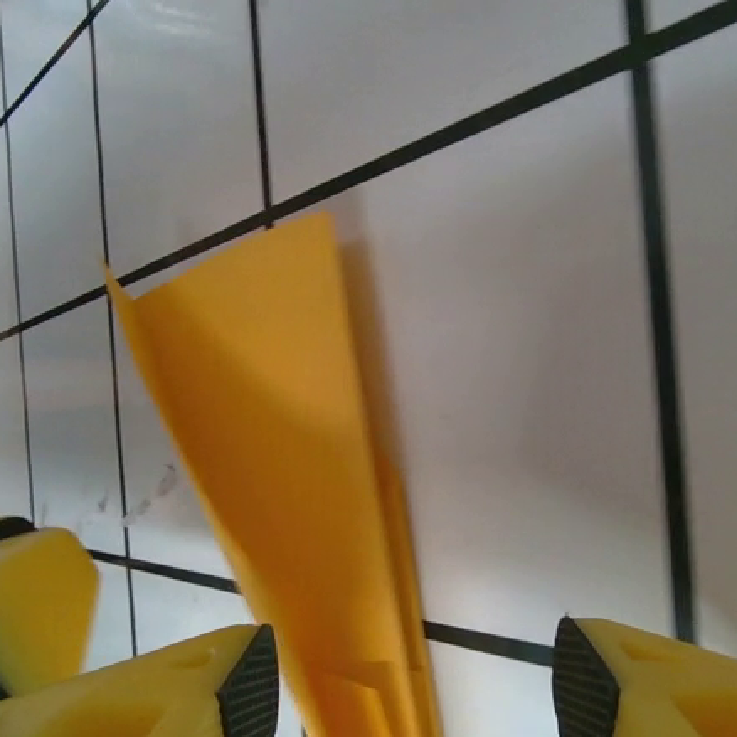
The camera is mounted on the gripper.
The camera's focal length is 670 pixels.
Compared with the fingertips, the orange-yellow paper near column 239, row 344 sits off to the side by 43 millimetres left.
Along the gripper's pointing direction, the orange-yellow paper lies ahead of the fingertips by 88 millimetres.
